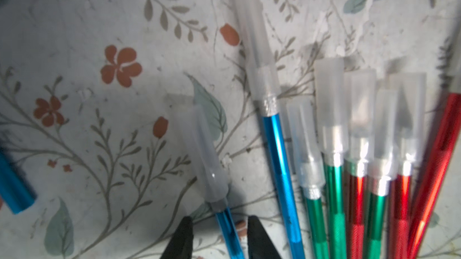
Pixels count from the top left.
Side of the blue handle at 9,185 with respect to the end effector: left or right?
I'd say left.

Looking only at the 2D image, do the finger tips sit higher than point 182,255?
Yes.

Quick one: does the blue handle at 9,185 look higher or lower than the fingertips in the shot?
The blue handle at 9,185 is higher in the shot.

